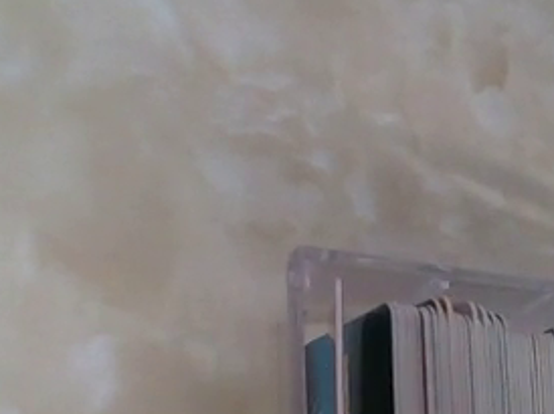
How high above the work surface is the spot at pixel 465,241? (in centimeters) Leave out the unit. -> 0.0
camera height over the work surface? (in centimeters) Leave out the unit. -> 18.5
